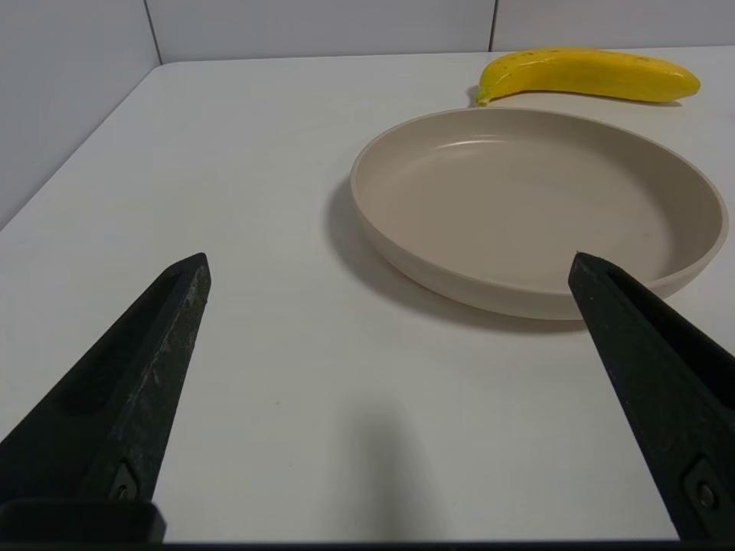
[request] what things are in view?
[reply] there's a banana, a plate, a white tabletop, pale wall panels and two dark gripper fingers.
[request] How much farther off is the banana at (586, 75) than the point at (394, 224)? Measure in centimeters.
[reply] Along the viewing axis, the banana at (586, 75) lies beyond the point at (394, 224) by 15.3 centimeters.
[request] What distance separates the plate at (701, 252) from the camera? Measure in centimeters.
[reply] The range from the camera to the plate at (701, 252) is 25.2 centimeters.
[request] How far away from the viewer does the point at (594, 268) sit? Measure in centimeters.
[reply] The distance from the camera to the point at (594, 268) comes out to 11.4 centimeters.
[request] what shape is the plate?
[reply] the plate is round with a raised rim.
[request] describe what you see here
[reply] a gripper's two dark fingers reach over a white surface that has a beige plate on it and a yellow banana just behind the plate.
